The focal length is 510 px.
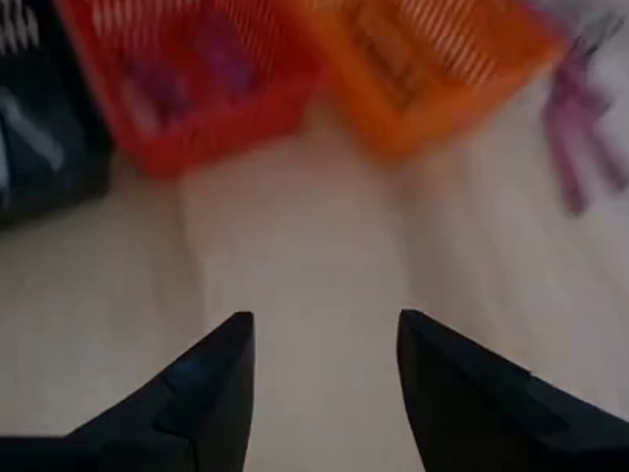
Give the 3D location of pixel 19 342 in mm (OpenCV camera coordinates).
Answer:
(-144, 52, 236)

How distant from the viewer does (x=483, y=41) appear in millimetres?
319

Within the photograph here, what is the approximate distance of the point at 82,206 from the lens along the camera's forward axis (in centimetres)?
27.2

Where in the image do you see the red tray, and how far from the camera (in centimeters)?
(192, 63), 32.5 centimeters

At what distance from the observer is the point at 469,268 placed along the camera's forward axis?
0.281 m

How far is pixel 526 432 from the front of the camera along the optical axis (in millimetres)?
61

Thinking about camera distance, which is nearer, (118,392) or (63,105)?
(118,392)

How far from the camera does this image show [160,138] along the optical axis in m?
0.239

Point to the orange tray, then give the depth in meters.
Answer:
[403, 32], 0.354 meters

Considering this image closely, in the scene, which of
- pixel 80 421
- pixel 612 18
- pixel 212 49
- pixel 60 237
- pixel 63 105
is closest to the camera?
pixel 80 421

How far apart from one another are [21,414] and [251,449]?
0.352ft

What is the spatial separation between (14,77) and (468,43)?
11.23 inches

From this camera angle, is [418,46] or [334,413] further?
[418,46]

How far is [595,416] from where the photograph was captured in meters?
0.064

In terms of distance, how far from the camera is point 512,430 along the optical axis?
64mm

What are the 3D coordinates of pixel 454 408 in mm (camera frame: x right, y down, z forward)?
(22, 27, 80)

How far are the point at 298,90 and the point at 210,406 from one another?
0.703 ft

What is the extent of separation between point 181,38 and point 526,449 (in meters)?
0.335

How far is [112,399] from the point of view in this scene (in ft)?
0.752
